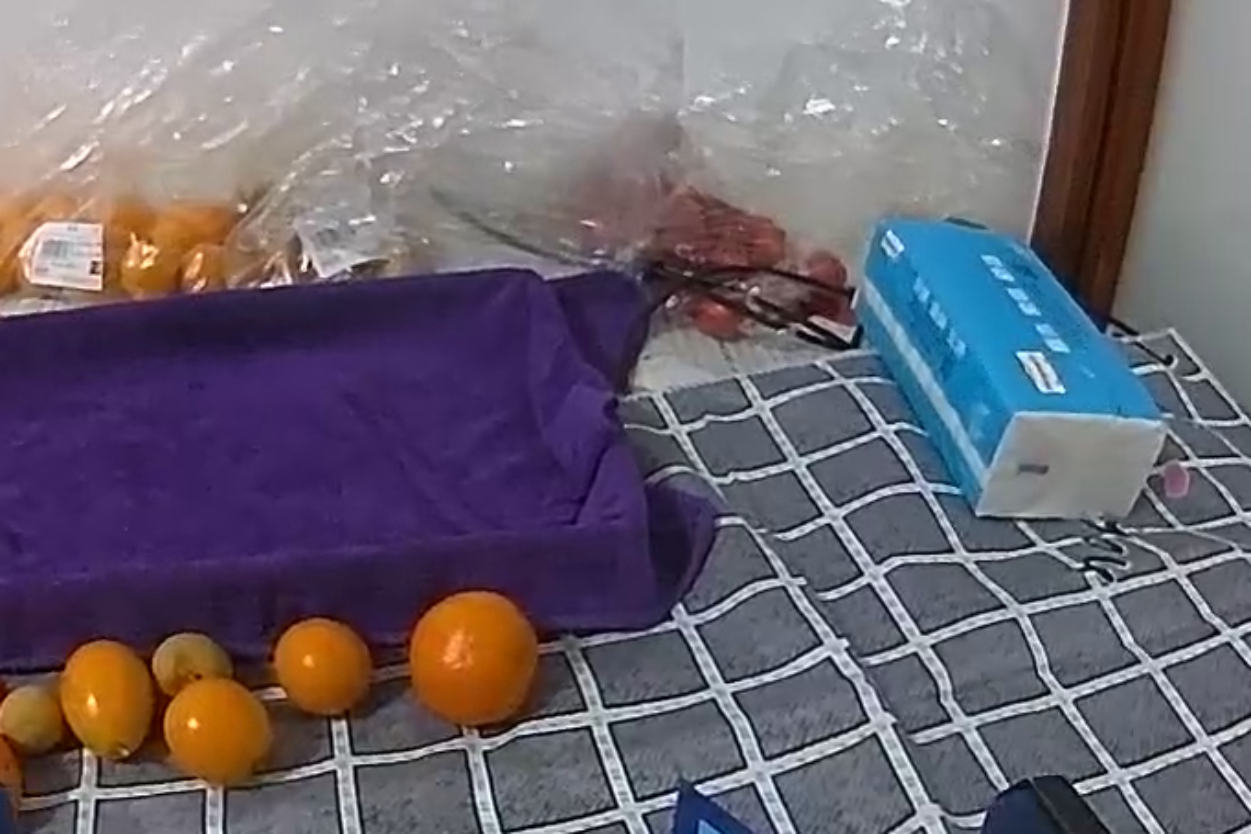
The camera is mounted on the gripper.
After a horizontal flip of the image, would the large orange seen at 473,658 sit on the left side of the blue tissue pack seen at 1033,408? No.
Scanning the image like a line of Arabic text, which would you come to first, the large orange seen at 473,658 or the blue tissue pack? The blue tissue pack.
Lit by the same flash from equal distance, which of the large orange seen at 473,658 or the blue tissue pack would block less of the light? The large orange.
